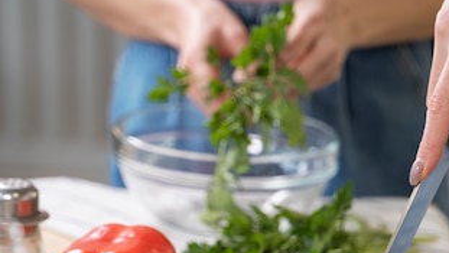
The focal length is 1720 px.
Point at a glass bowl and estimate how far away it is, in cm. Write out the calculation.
Location: (189, 165)
Endpoints: (117, 159), (334, 174)
Size in pixels = √((334 - 117)² + (174 - 159)²) = 218 px
Actual size ≈ 19.2 cm
Depth = focal length × actual size / size in pixels = 1720 × 19.2 / 218 = 151.5 cm
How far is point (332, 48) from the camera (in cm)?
155.6
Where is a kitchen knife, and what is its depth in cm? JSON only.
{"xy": [404, 236], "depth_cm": 115.4}
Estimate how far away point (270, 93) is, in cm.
146.9
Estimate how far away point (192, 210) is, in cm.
150.6
